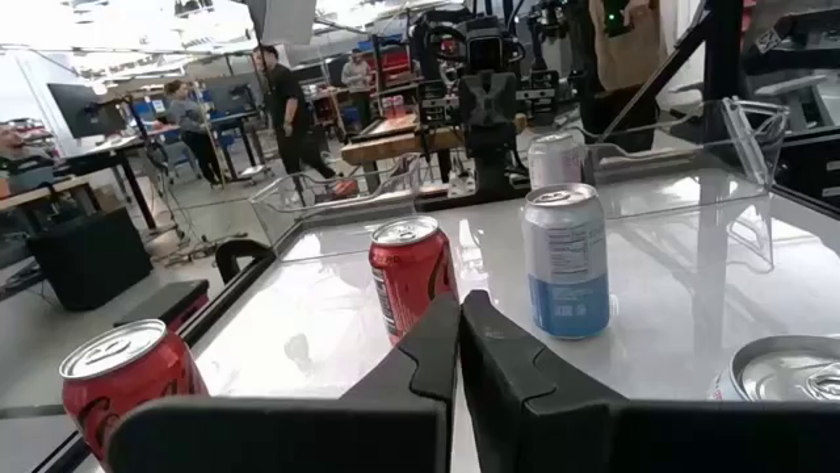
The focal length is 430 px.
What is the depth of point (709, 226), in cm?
51.1
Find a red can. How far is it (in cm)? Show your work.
Position in the image: (410, 255)
Edge pixels: (377, 286), (453, 268)
Size in pixels = sqrt((453 - 377)^2 + (286 - 268)^2) = 78 px
Physical size: about 6.1 cm
Depth = focal length * physical size / size in pixels = 430 * 6.1 / 78 = 33.6 cm
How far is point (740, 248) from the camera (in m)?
0.45
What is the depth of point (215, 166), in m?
4.39
